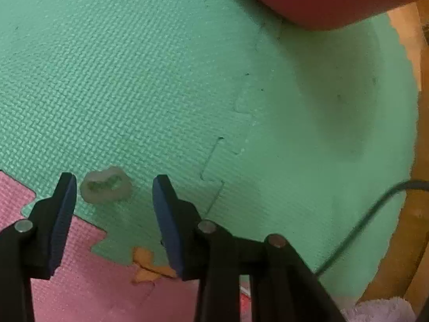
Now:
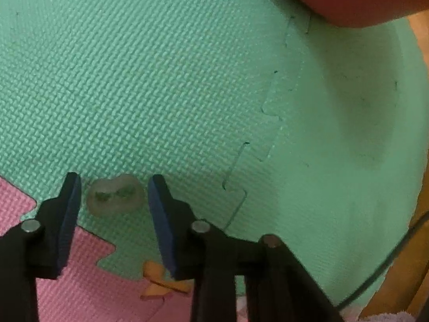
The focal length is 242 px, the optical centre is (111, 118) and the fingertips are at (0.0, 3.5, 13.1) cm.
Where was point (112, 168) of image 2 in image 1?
[101, 161]
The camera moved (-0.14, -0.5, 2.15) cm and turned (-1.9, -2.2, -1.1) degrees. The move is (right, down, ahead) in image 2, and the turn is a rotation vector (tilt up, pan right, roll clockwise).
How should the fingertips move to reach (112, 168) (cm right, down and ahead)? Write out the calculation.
In image 1: (101, 161)
Lens distortion: small
Without the rotation = (101, 161) rotated by (1.9, 2.2, 1.1) degrees = (110, 153)
Parallax in y = 153 - 168 = -15 px
Pixels from centre = 153 - 118 = 35 px
Depth = (focal length × move down - pixels from centre × move ahead) / parallax = (242 × (-0.5) - 35 × 2.15) / (-15) = (-121 - 75.25) / (-15) = -196.25 / (-15) = 13.1 cm
Right of the camera = (x - centre x) × depth / focal length = (112 - 111) × 13.1 / 242 = 0.1 cm
Down from the camera = (y - centre y) × depth / focal length = (168 - 118) × 13.1 / 242 = 2.7 cm
From the fingertips = (right, down, depth) - fingertips = (0.1, 2.7, 13.1) - (0.0, 3.5, 13.1) = (0.1, -0.8, 0.0) cm
Would closing now pinch that exact spot? yes
